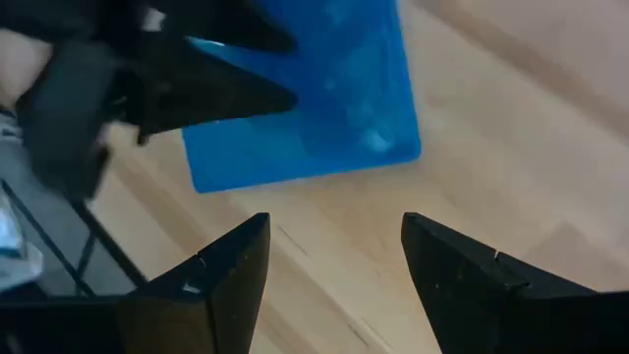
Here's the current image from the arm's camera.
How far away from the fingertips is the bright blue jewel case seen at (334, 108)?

around 106 millimeters

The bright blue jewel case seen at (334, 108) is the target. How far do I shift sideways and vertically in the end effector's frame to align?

2 millimeters to the right; 26 millimeters up

